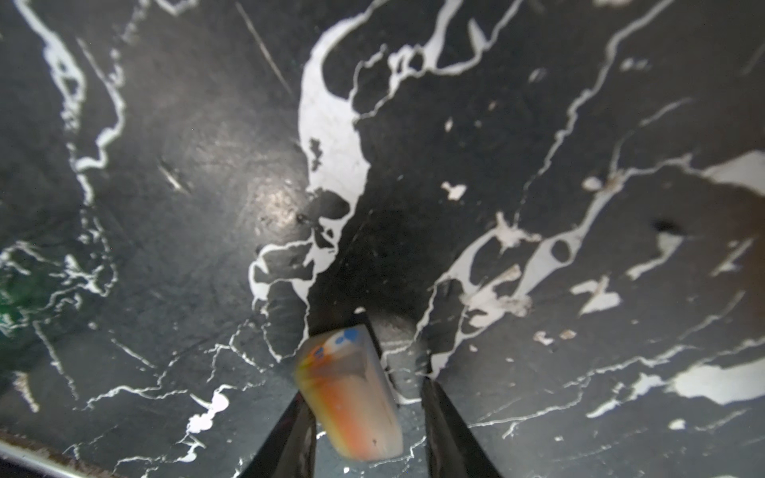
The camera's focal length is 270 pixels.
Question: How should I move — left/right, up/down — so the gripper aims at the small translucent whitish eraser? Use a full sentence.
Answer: Aligning the claw with the small translucent whitish eraser in the gripper frame takes 0.009 m to the left and 0.023 m up.

